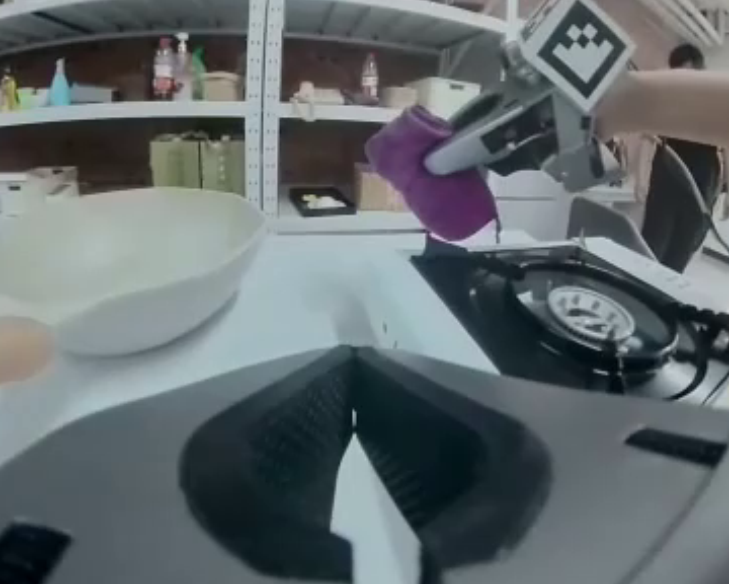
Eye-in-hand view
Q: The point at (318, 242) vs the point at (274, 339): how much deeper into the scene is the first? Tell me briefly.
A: The point at (318, 242) is farther from the camera than the point at (274, 339) by 203 mm.
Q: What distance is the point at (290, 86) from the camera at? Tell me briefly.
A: From where the picture was taken, the point at (290, 86) is about 1341 mm away.
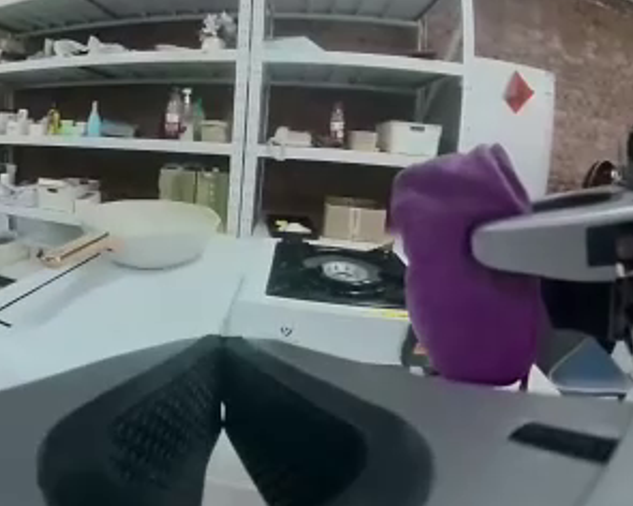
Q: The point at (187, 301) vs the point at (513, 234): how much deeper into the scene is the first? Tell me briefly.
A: The point at (187, 301) is farther from the camera than the point at (513, 234) by 335 mm.
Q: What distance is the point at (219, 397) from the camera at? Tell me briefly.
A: From where the picture was taken, the point at (219, 397) is about 110 mm away.
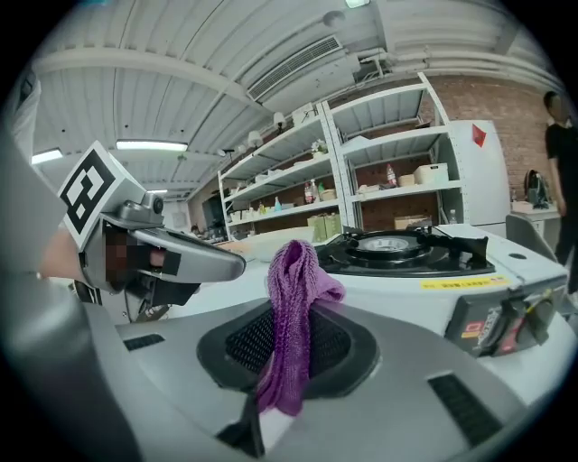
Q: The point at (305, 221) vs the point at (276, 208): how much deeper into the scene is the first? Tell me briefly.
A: The point at (305, 221) is farther from the camera than the point at (276, 208) by 459 mm.
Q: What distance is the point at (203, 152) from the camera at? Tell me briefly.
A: From where the picture was taken, the point at (203, 152) is about 2769 mm away.
